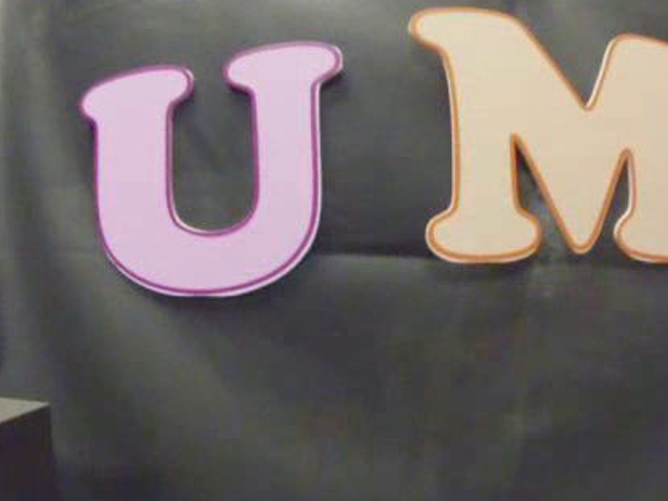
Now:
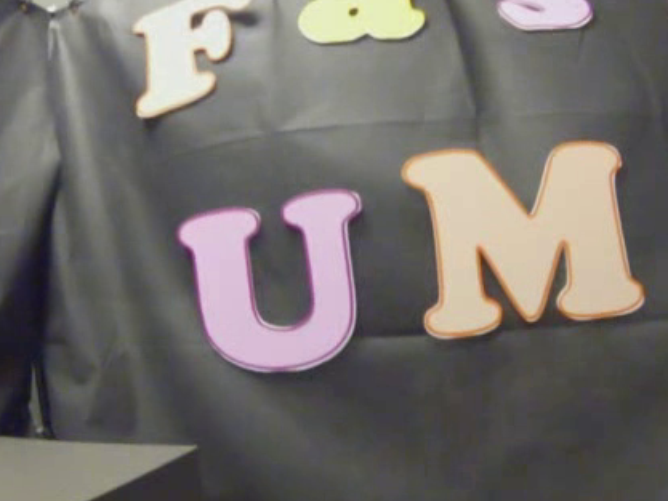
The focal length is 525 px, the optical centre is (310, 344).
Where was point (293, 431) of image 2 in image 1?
[215, 388]
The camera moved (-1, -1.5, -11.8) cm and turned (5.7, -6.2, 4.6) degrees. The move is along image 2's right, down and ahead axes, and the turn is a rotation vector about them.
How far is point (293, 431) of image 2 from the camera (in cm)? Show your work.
In image 1: (215, 388)
Lens distortion: too large to triangulate
Depth ~ 53.5 cm
